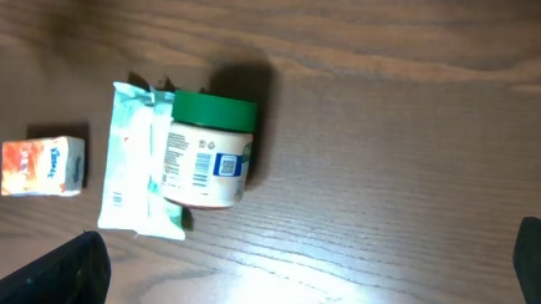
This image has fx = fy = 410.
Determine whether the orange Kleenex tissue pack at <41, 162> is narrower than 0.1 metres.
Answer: yes
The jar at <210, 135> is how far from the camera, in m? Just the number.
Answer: 0.293
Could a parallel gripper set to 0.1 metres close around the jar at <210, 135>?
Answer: yes
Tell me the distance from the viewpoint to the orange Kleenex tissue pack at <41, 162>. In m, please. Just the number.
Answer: 0.360
